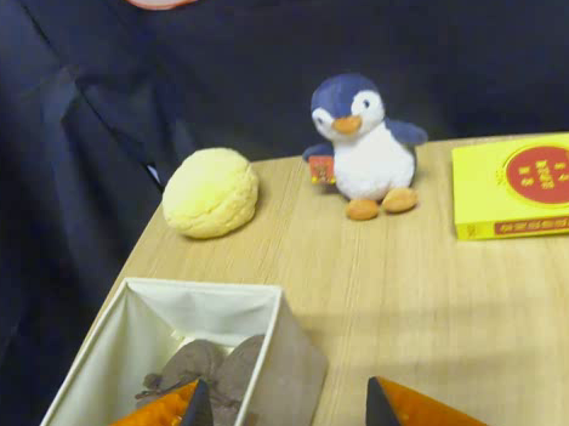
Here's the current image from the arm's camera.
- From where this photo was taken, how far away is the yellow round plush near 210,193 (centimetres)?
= 58.9
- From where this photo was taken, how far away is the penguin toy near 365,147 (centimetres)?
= 52.8
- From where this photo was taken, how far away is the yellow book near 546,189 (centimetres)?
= 43.3
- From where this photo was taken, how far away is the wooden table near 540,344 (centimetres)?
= 34.9
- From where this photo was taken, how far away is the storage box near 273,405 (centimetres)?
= 28.5
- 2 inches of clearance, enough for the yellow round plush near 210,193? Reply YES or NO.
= NO
